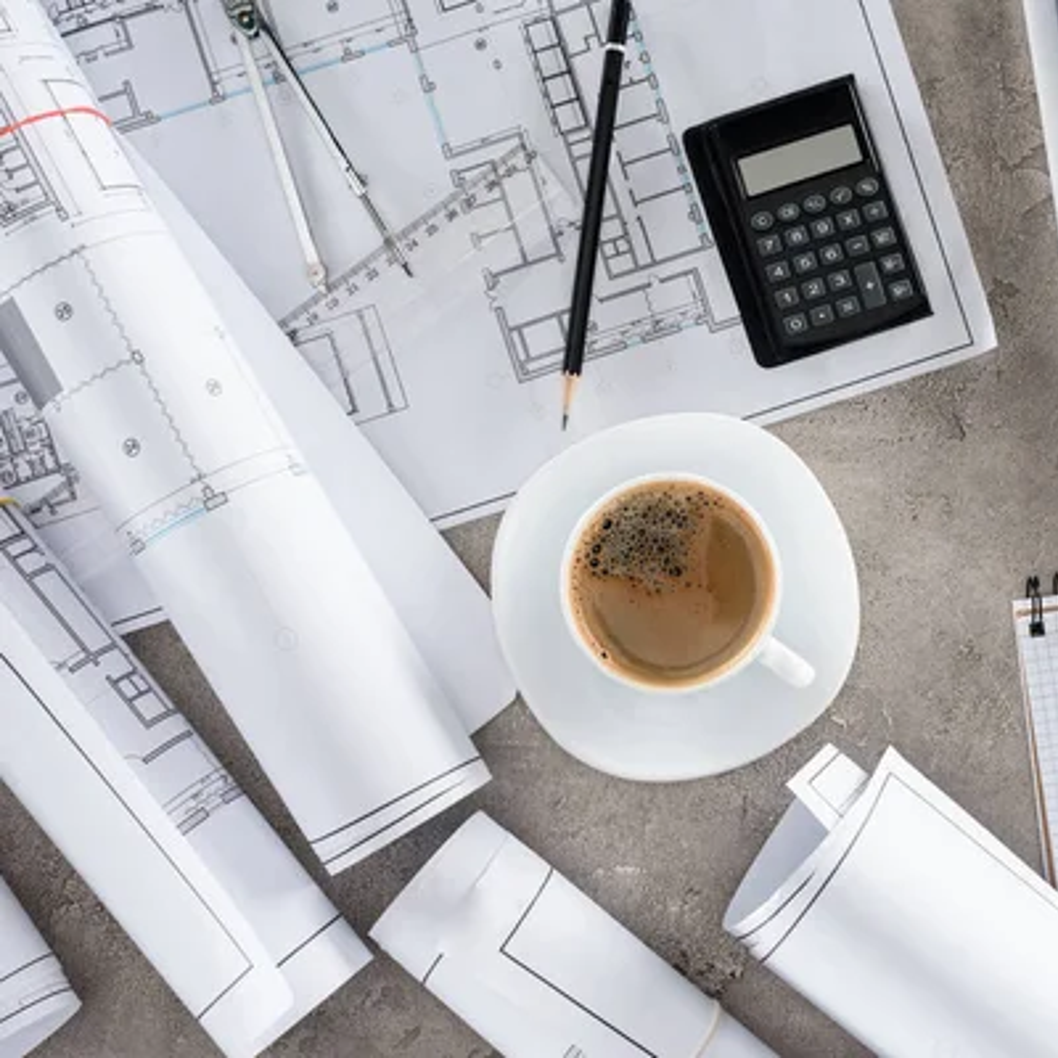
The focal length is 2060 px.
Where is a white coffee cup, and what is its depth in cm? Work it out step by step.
Pixel: (747, 654)
Endpoints: (575, 530), (813, 670)
Apparent span = sqrt((813 - 575)^2 + (670 - 530)^2) = 276 px
Real span: about 10.9 cm
Distance from the camera = focal length * real span / apparent span = 2060 * 10.9 / 276 = 81.4 cm
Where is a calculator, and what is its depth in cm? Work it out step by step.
Pixel: (805, 223)
Endpoints: (765, 104), (847, 342)
Apparent span = sqrt((847 - 765)^2 + (342 - 104)^2) = 252 px
Real span: about 10.7 cm
Distance from the camera = focal length * real span / apparent span = 2060 * 10.7 / 252 = 87.5 cm
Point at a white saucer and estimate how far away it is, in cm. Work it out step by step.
Pixel: (699, 712)
Endpoints: (554, 736), (802, 461)
Apparent span = sqrt((802 - 554)^2 + (736 - 461)^2) = 370 px
Real span: about 15.2 cm
Distance from the camera = focal length * real span / apparent span = 2060 * 15.2 / 370 = 84.6 cm
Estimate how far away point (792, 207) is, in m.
0.872
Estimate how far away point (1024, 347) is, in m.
0.900
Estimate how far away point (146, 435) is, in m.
0.808
